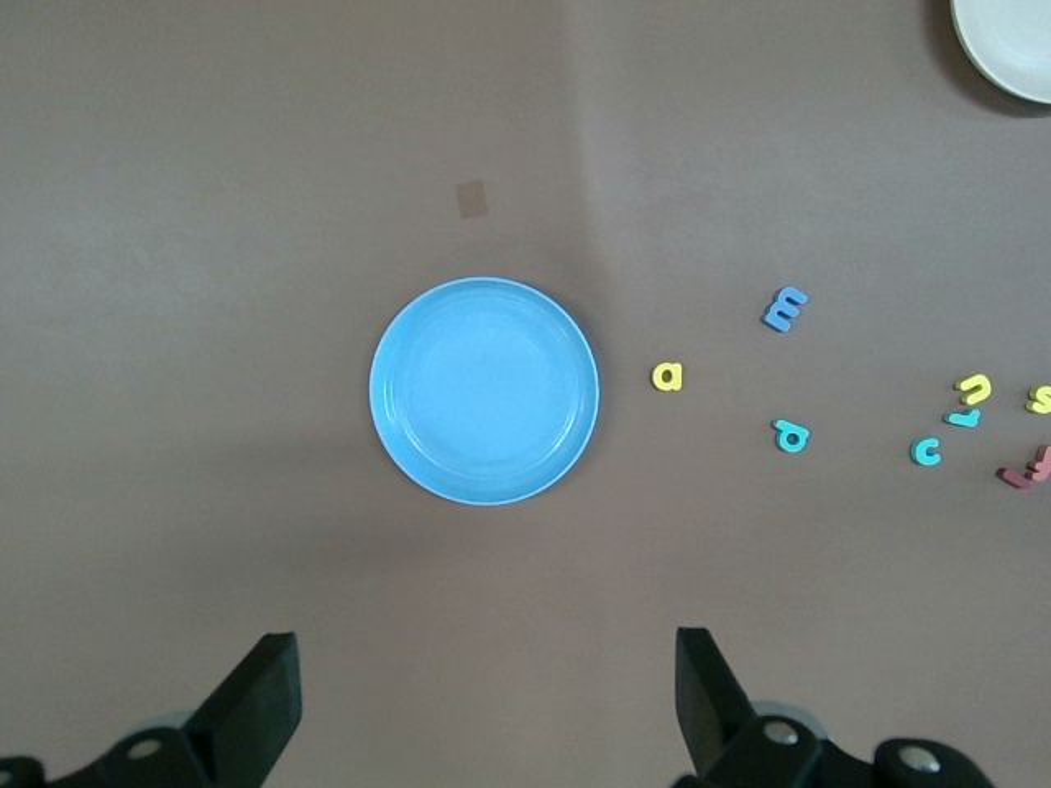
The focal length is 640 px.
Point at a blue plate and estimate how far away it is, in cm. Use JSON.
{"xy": [483, 384], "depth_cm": 56.7}
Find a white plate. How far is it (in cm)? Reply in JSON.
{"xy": [1005, 33], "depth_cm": 50.8}
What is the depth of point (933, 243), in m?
0.55
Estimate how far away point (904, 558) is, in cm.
58.7
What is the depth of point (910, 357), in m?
0.56
